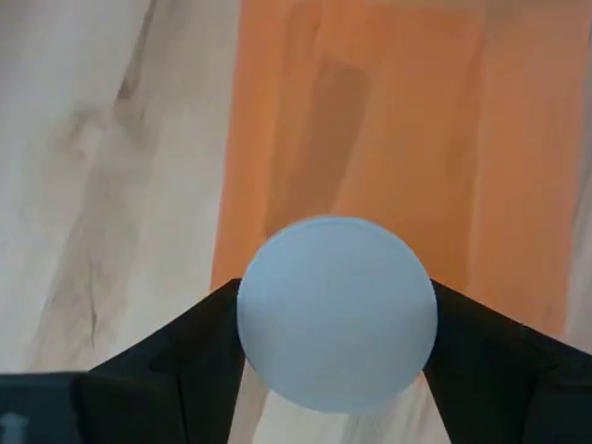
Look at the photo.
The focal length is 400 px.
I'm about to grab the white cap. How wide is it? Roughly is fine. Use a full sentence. In reality, the white cap is 43 millimetres wide.
